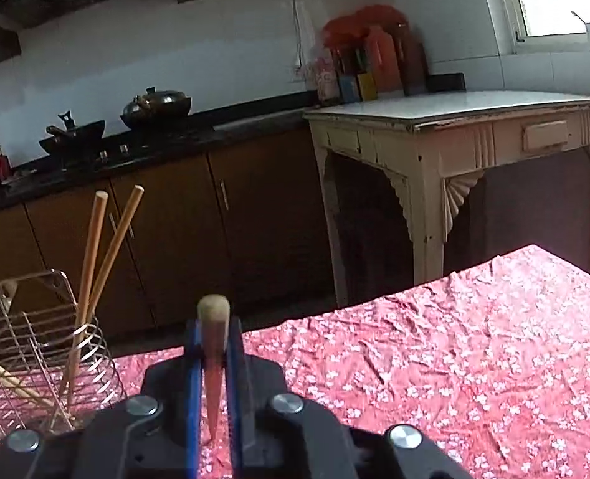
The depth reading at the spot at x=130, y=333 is 4.9 ft.
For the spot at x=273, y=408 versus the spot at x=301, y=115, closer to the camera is the spot at x=273, y=408.
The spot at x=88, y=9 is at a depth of 4.8 ft.
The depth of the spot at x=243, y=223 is 4.8 ft.
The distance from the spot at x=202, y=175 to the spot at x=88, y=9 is 3.8 ft.
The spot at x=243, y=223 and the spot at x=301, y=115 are 1.6 ft apart.
